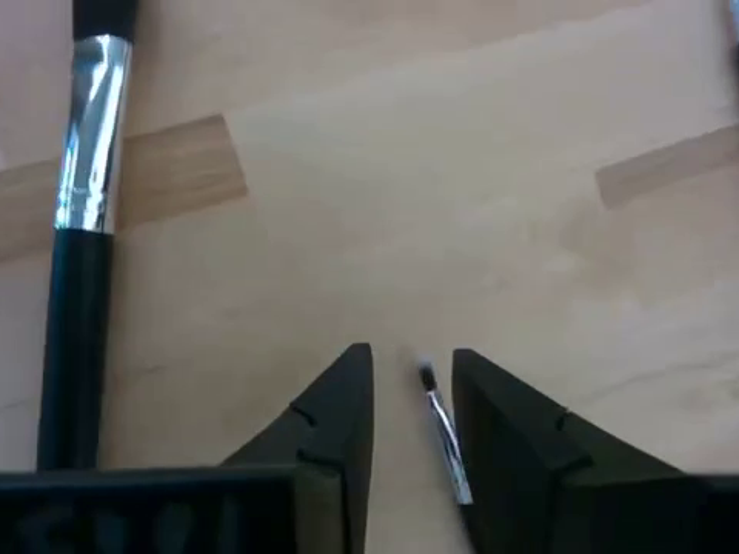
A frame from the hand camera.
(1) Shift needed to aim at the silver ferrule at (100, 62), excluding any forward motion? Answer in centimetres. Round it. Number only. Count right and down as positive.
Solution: (-8, -6)
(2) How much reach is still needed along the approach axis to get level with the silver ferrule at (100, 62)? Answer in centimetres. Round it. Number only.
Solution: 4
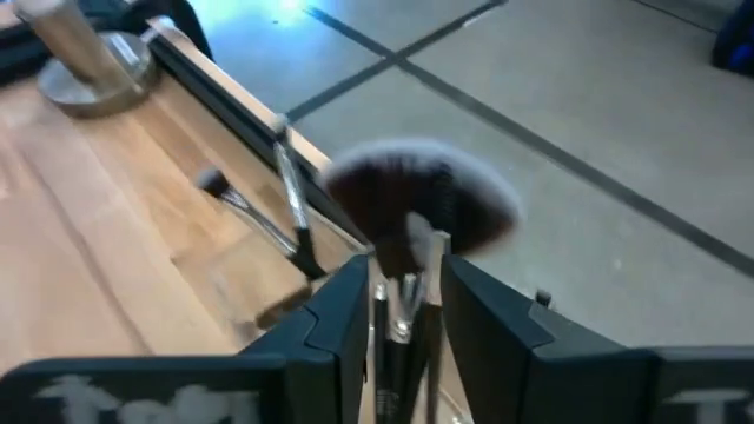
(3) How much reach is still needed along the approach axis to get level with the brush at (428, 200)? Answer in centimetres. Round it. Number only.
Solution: 3
